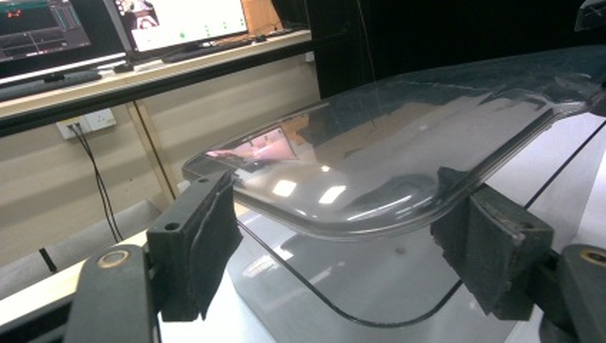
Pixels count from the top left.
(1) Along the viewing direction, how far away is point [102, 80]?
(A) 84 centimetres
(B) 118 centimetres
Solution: (B)
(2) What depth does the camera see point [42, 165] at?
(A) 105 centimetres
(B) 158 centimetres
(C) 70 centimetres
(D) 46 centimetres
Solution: (A)
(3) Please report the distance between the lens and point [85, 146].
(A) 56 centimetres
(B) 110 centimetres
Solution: (B)
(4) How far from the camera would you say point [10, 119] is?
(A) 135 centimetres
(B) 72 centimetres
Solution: (B)
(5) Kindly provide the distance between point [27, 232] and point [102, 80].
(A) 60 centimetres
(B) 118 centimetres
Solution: (A)
